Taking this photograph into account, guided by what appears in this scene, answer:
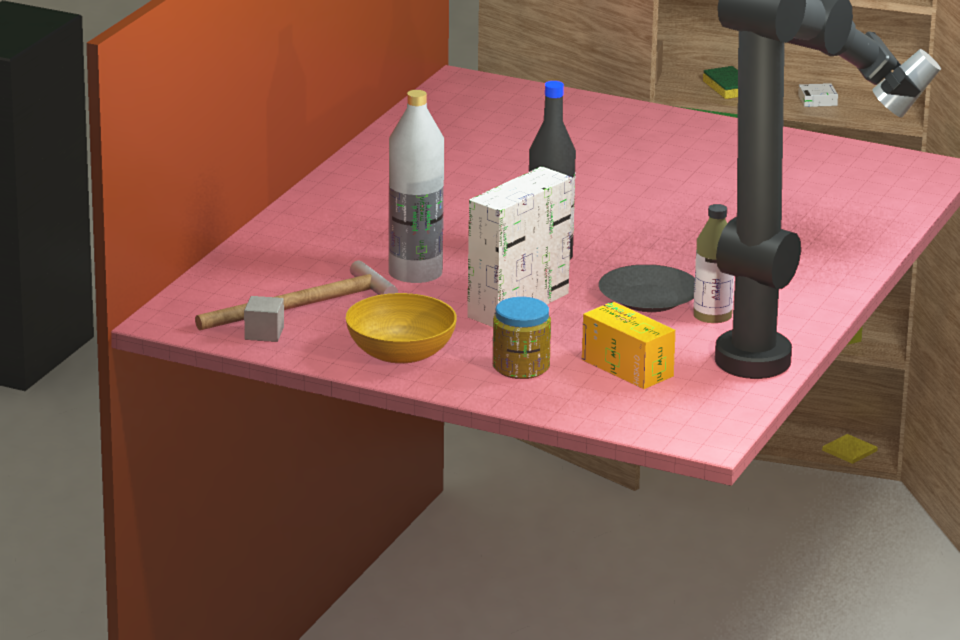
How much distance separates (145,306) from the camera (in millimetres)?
5586

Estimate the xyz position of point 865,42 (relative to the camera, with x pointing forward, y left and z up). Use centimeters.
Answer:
(552.0, -60.3, 43.4)

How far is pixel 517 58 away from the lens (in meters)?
6.780

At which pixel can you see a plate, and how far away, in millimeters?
[648, 287], 5667 millimeters

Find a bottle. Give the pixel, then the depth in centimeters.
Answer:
(416, 194), 561.1 centimeters

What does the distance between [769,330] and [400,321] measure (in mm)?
578

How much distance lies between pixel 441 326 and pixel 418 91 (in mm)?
392

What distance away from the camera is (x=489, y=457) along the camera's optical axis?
7.059 meters

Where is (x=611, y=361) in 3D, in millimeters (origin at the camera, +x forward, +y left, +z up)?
(5386, -201, -63)

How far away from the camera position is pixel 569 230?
220.47 inches

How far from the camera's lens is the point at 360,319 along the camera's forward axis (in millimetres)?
5473

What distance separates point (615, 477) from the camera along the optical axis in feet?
22.838

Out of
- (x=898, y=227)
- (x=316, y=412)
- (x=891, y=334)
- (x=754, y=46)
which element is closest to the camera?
(x=754, y=46)

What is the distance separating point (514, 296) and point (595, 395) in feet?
0.930

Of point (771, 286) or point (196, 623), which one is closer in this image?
point (771, 286)

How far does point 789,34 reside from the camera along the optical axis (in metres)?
5.144

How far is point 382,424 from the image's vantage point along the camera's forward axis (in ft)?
21.598

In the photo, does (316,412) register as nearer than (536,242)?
No

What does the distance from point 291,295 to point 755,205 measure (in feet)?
2.558
